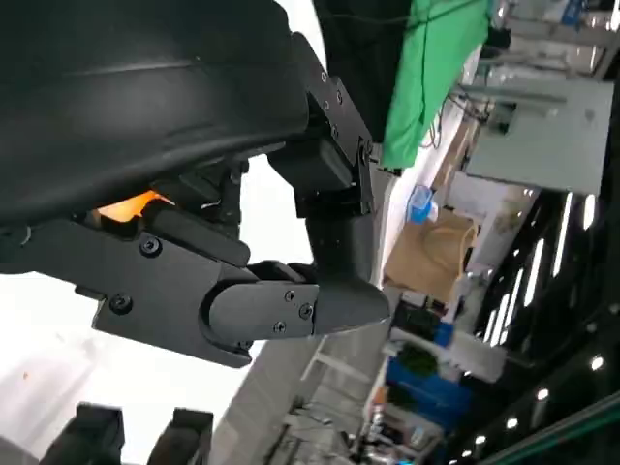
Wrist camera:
At what distance from the camera does the point at [480, 446] appear?

4.91 meters

How far is the point at [252, 384] located from the point at [604, 107]?

2.31 meters

Measure how much further back the point at [491, 287] is relative to the point at [604, 107].

4.90 meters

Kindly provide the distance between the point at [562, 60] and the point at [480, 446].

5.30 meters

